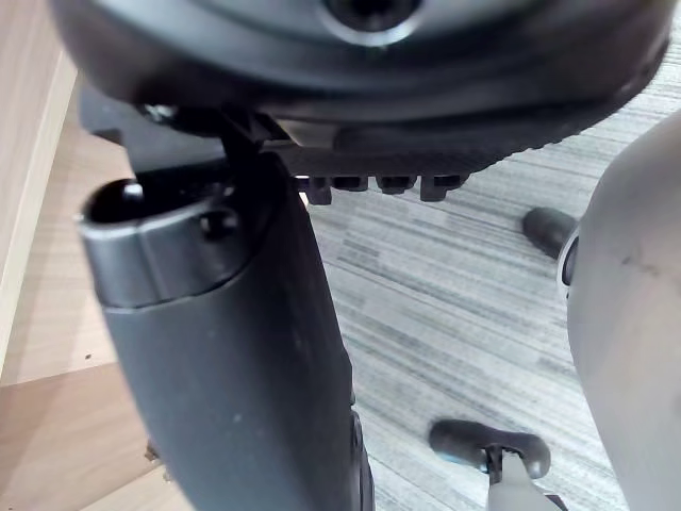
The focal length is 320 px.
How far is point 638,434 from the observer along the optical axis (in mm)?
143

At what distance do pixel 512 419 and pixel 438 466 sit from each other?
0.160m

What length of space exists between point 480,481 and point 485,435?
8.4cm

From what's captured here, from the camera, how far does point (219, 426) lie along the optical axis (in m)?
0.061

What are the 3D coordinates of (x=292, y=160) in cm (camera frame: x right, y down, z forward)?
(-1.4, -2.7, 8.3)

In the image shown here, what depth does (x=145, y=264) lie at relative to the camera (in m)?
0.049

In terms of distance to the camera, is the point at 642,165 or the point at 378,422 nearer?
the point at 642,165

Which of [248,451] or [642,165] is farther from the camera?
[642,165]

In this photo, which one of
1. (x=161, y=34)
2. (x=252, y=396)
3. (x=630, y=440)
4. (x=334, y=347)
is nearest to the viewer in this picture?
(x=161, y=34)

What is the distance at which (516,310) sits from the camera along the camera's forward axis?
0.538m

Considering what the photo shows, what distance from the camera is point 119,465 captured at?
542 millimetres

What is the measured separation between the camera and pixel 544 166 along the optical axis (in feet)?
1.729

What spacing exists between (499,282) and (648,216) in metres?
0.419

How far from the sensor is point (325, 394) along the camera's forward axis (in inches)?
2.89

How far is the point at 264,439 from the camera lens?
0.063 metres

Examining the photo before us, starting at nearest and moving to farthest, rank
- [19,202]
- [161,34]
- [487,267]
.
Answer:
1. [161,34]
2. [19,202]
3. [487,267]

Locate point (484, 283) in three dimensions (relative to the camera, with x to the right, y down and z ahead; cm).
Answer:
(24.0, 3.8, 56.1)

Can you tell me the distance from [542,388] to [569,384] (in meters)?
0.040

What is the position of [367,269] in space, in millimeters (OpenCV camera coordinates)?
(42, 16, 654)

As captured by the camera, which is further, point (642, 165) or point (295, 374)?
point (642, 165)

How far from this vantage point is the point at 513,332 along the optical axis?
21.24 inches

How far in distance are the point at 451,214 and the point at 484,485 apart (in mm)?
474

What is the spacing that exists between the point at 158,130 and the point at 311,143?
0.026 meters
